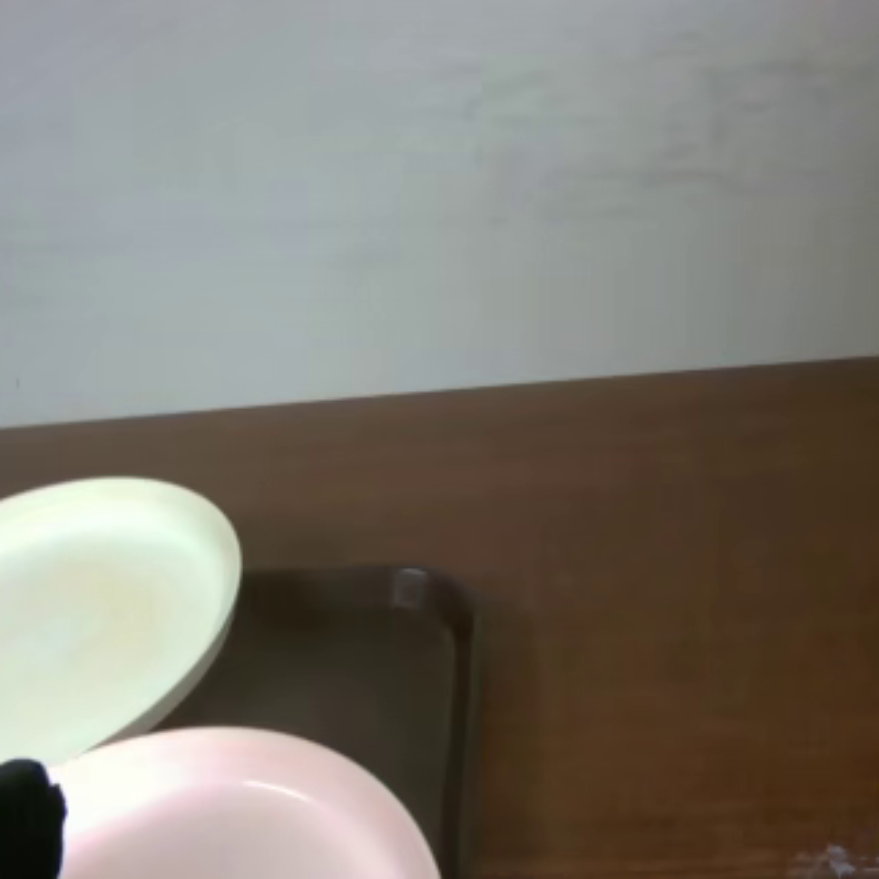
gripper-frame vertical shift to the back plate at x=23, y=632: down 15.8 centimetres
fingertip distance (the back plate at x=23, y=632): 37.4 centimetres
